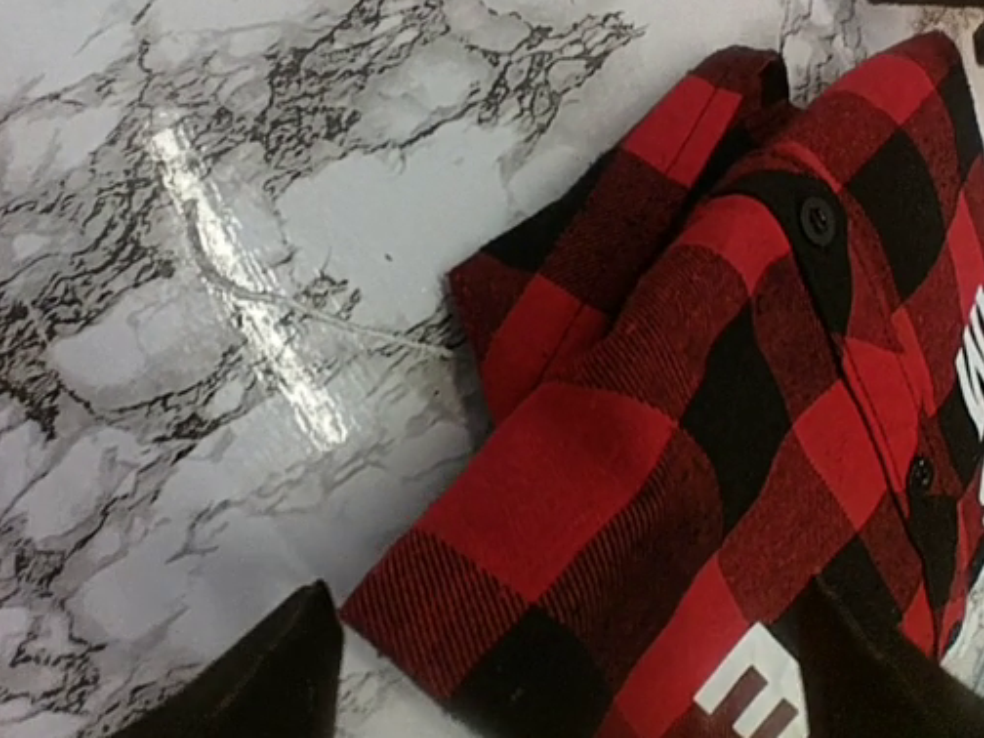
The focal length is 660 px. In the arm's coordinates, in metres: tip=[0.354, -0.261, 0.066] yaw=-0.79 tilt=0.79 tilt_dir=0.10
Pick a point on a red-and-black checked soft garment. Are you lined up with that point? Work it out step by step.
Red-and-black checked soft garment: at (766, 348)
Where the gripper would land if lowered vertically: (569, 625)
Error right in the picture ≈ 0.057 m
Error up in the picture ≈ 0.045 m
Picture right, in the arm's axes = (cos(yaw), sin(yaw)) = (cos(-0.79), sin(-0.79)) = (0.704, -0.710)
Picture up, in the arm's axes = (-sin(yaw), cos(yaw)) = (0.710, 0.704)
Move = error right × picture right + error up × picture up = 0.057 × (0.704, -0.710) + 0.045 × (0.710, 0.704) = (0.072, -0.009) m
New position = tip + move = (0.354, -0.261) + (0.072, -0.009) = (0.426, -0.270) m
Length of the move = √(0.072² + (-0.009)²) = 0.073 m
Lined up (within 0.02 m)? 0.073 ≥ 0.02, so no
